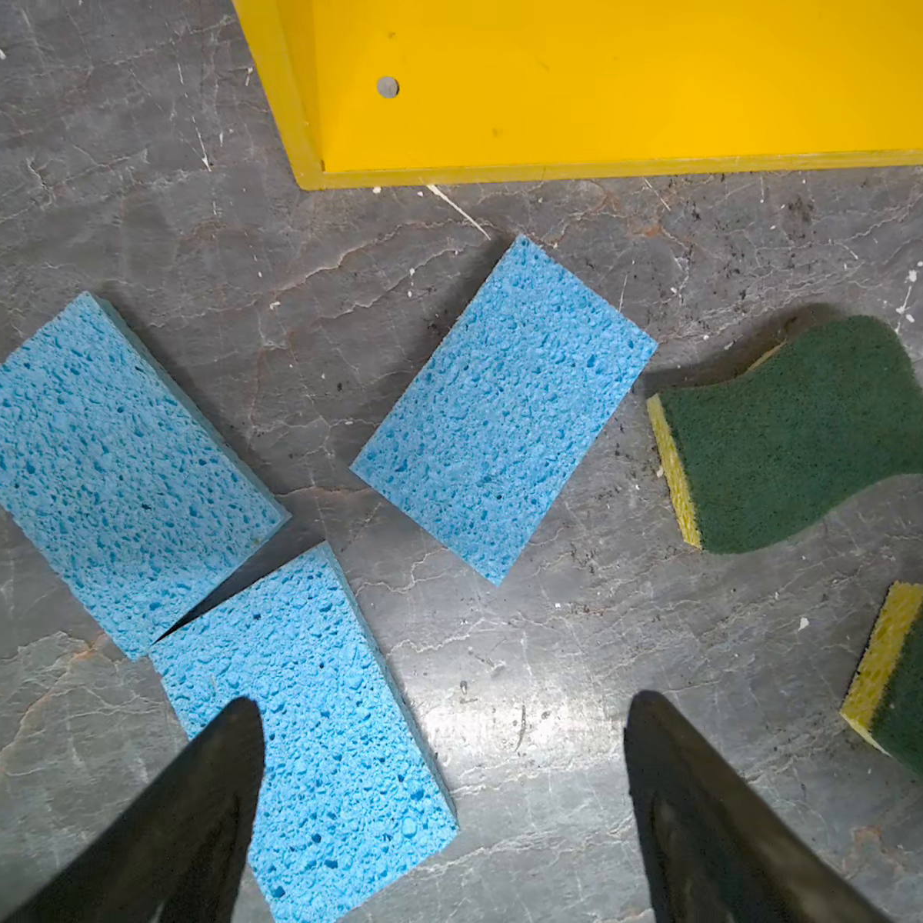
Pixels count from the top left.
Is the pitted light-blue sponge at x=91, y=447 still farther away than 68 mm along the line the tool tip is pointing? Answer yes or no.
yes
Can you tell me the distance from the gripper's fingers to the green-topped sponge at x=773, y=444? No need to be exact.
189 mm
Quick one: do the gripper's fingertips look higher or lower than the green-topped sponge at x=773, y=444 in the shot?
lower
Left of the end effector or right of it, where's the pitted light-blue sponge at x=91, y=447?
left
